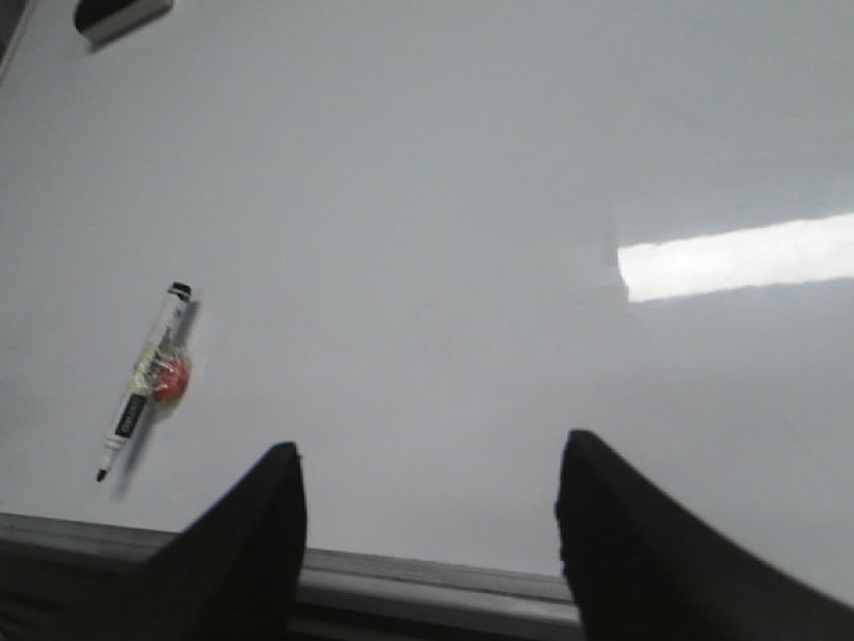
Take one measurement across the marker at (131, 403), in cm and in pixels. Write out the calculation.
Real size ≈ 13.8 cm
Edge pixels: (98, 481), (183, 285)
Apparent size = √((183 - 98)² + (481 - 285)²) = 214 px
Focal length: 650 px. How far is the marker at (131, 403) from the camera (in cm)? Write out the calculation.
Depth = focal length × real size / apparent size = 650 × 13.8 / 214 = 41.9 cm
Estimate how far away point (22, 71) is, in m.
0.748
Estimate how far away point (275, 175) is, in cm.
48.3
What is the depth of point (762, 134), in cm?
32.7
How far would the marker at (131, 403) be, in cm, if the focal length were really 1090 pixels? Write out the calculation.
Depth = focal length × real size / apparent size = 1090 × 13.8 / 214 = 70.3 cm
